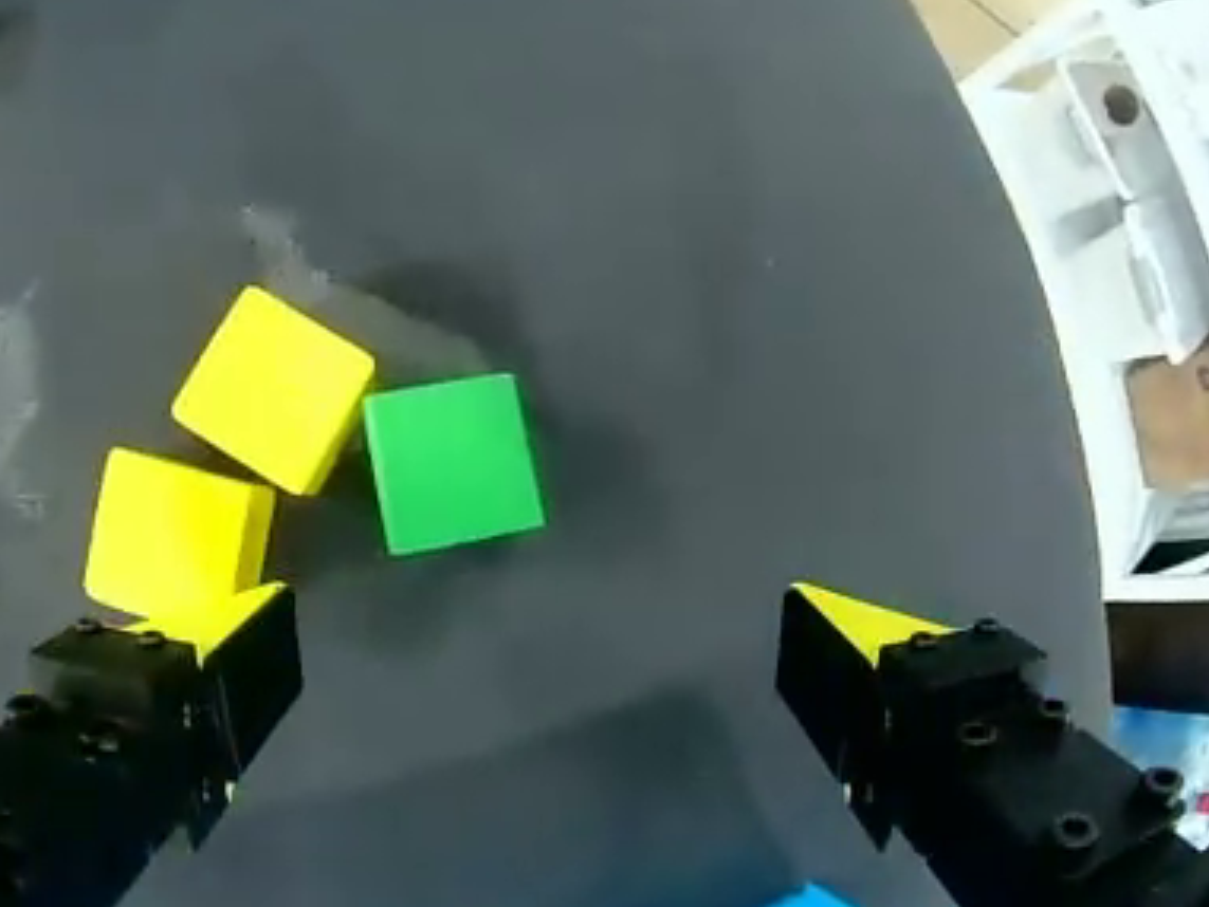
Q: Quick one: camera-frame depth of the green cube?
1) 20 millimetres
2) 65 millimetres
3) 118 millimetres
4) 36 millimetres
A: 3
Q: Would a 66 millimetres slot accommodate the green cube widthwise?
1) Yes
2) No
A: 1
